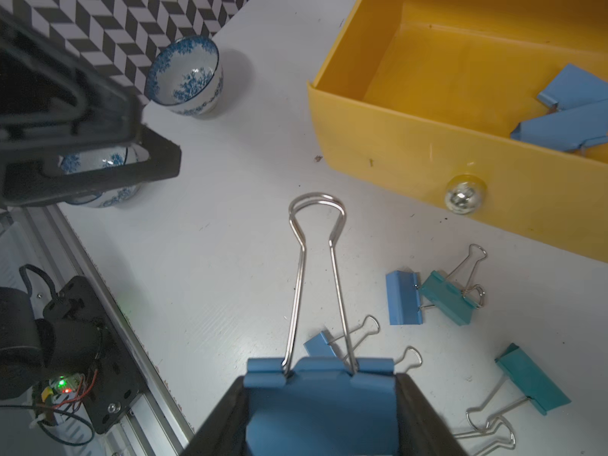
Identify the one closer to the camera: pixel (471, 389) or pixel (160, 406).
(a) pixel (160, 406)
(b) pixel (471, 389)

(b) pixel (471, 389)

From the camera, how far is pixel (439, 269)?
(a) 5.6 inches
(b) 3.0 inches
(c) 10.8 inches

(c) 10.8 inches

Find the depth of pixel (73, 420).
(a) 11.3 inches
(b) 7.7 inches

(a) 11.3 inches

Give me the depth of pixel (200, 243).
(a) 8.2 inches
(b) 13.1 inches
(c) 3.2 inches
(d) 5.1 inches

(b) 13.1 inches

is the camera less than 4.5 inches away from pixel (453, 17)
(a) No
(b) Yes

(a) No

